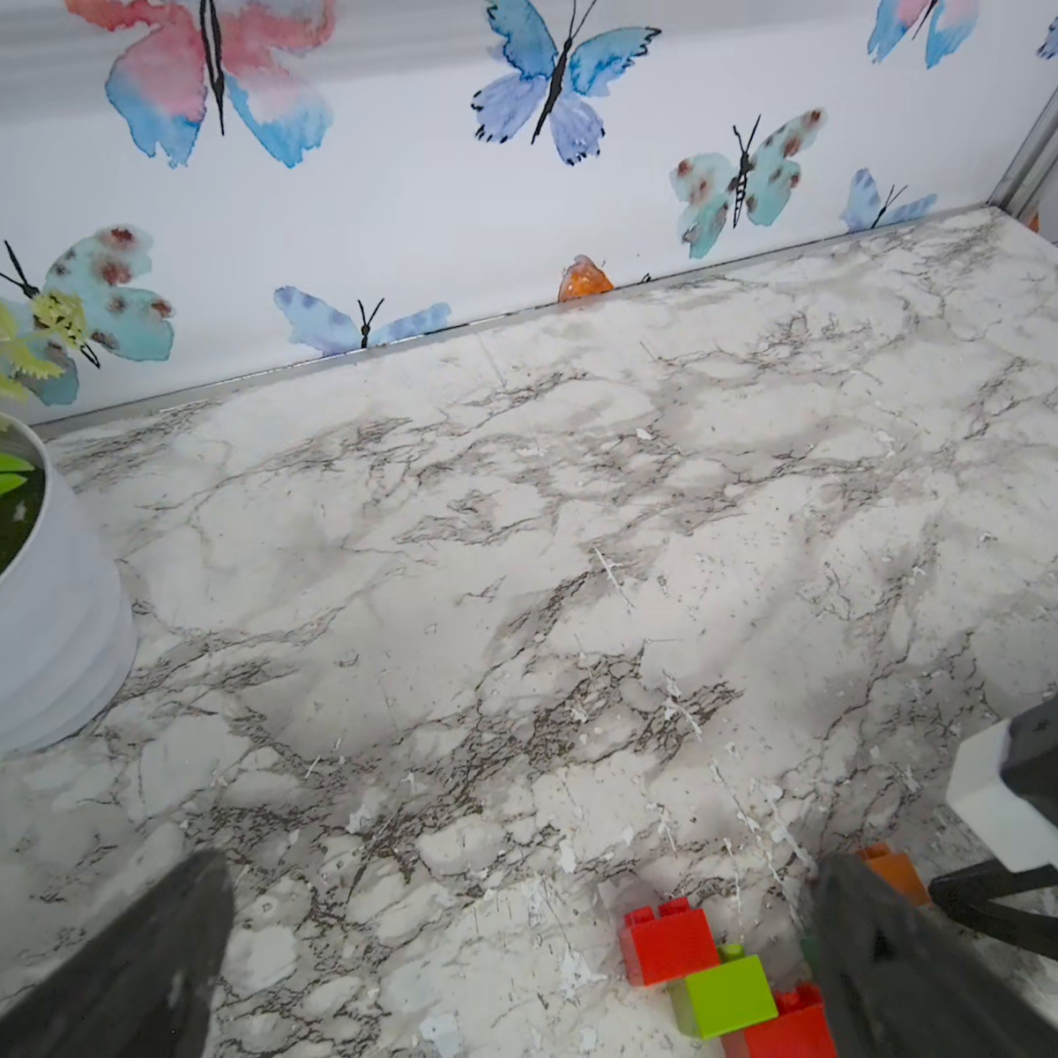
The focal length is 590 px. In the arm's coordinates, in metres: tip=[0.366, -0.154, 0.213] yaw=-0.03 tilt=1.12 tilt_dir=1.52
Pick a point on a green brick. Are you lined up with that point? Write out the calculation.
Green brick: pixel (723, 1001)
Where the gripper would land if lowered straight down: (493, 967)
Error right in the picture ≈ 0.089 m
Error up in the picture ≈ -0.011 m
Picture right, in the arm's axes = (cos(yaw), sin(yaw)) = (cos(-0.03), sin(-0.03)) = (1.000, -0.030)
Picture up, in the arm's axes = (-sin(yaw), cos(yaw)) = (0.030, 1.000)
Move = error right * picture right + error up * picture up = 0.089 * (1.000, -0.030) + (-0.011) * (0.030, 1.000) = (0.089, -0.014) m
Target = tip + move = (0.366, -0.154) + (0.089, -0.014) = (0.455, -0.168) m
Distance to move = sqrt(0.089^2 + (-0.014)^2) = 0.090 m
Lined up (within 0.02 m)? 0.090 >= 0.02, so no
